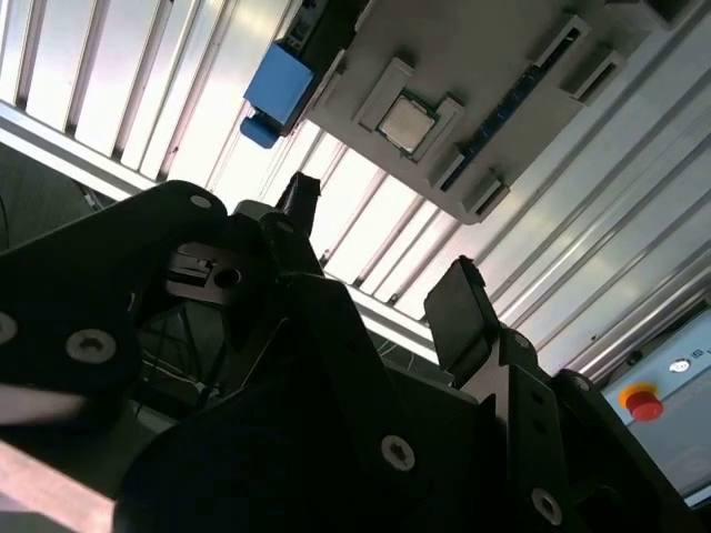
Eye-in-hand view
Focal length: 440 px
### Camera-to-red button @ 642,402 range? Round it. Reply in plain English.
Along the camera's viewing axis, the red button @ 642,402 is 42cm out.

### Compared with the point at 167,378, is the point at 117,112 closer to the camera?
Yes.

### In this picture, how far from the camera is the point at 339,129? Round it. Reply in plain English.
The distance between the lens and the point at 339,129 is 34cm.

### closer one? the point at 482,96 / the point at 564,280
Reply in plain English.
In the comparison between the point at 482,96 and the point at 564,280, the closer to the camera is the point at 482,96.

### Distance of the point at 557,169 from the lens? Round it. Reply in plain English.
The distance between the lens and the point at 557,169 is 36cm.

### Checking: how far is the point at 637,349 from my camera right now? Round it. Reply in plain English.
From where the picture was taken, the point at 637,349 is about 45cm away.

### how far between the red button @ 642,402 and the point at 637,349
Round it. Reply in plain English.
The straight-line distance between the red button @ 642,402 and the point at 637,349 is 6cm.

